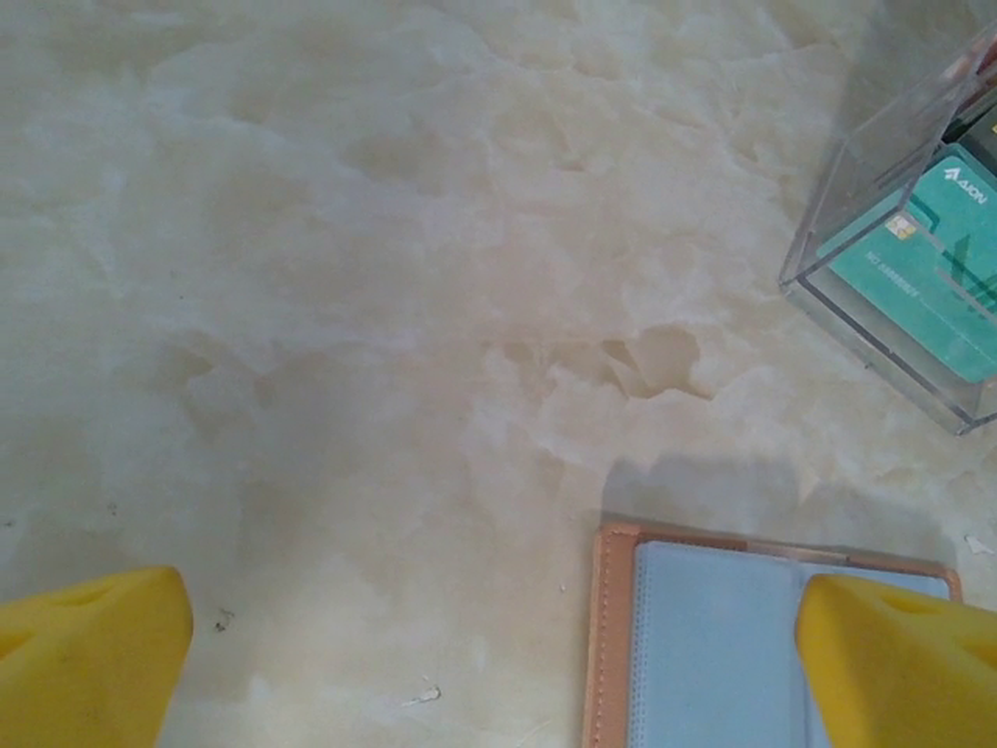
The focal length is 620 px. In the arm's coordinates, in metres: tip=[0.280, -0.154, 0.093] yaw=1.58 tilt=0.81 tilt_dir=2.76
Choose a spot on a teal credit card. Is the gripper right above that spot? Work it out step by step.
Teal credit card: at (923, 265)
Where the gripper would land: (381, 582)
Error right in the picture ≈ 0.195 m
Error up in the picture ≈ 0.114 m
Picture right, in the arm's axes = (cos(yaw), sin(yaw)) = (cos(1.58), sin(1.58)) = (-0.009, 1.000)
Picture up, in the arm's axes = (-sin(yaw), cos(yaw)) = (-1.000, -0.009)
Move = error right × picture right + error up × picture up = 0.195 × (-0.009, 1.000) + 0.114 × (-1.000, -0.009) = (-0.116, 0.194) m
Goal = tip + move = (0.280, -0.154) + (-0.116, 0.194) = (0.164, 0.040) m
Distance to move = √((-0.116)² + 0.194²) = 0.226 m
Lined up (within 0.02 m)? 0.226 ≥ 0.02, so no
